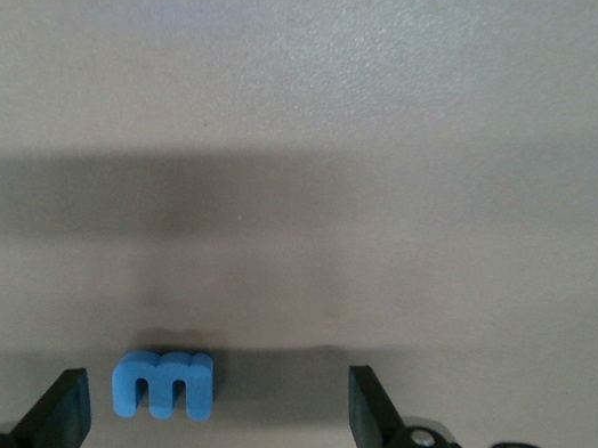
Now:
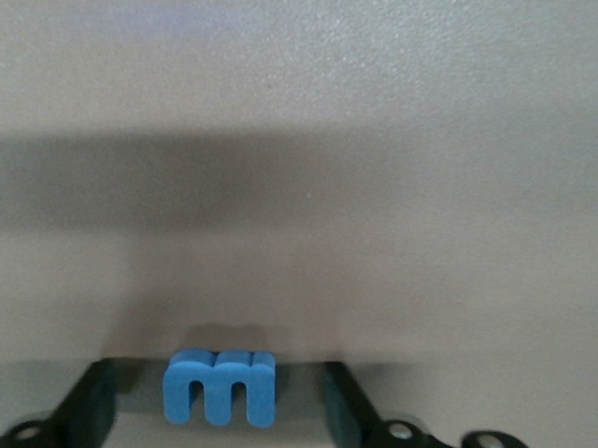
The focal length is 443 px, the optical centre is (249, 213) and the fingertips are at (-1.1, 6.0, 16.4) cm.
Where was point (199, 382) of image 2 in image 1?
[144, 380]
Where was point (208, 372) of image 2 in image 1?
[152, 370]
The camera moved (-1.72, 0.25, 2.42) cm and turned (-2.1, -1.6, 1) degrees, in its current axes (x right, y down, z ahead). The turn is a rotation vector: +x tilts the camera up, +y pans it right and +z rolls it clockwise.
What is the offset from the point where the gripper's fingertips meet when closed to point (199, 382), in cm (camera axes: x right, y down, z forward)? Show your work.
Same point in image 1: (144, 380)
Lens distortion: small
With the camera's turn undone = (144, 380) rotated by (2.1, 1.6, -1) degrees = (161, 362)
Parallax in x = 161 - 199 = -38 px
Pixels from centre = 161 - 249 = -88 px
Depth = (focal length × move right - pixels from centre × move ahead) / parallax = (443 × (-1.72) - (-88) × 2.42) / (-38) = (-761.96 - (-212.96)) / (-38) = -549 / (-38) = 14.4 cm
Right of the camera = (x - centre x) × depth / focal length = (199 - 249) × 14.4 / 443 = -1.6 cm
Down from the camera = (y - centre y) × depth / focal length = (382 - 213) × 14.4 / 443 = 5.5 cm
From the fingertips = (right, down, depth) - fingertips = (-1.6, 5.5, 14.4) - (-1.1, 6.0, 16.4) = (-0.5, -0.5, -2.0) cm
Between the fingers? yes
